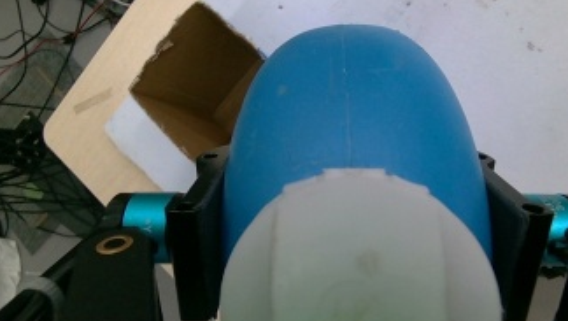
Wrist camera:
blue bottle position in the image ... (x=347, y=120)
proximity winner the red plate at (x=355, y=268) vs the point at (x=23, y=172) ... No red plate in this image
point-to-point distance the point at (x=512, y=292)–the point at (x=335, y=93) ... 0.06 meters
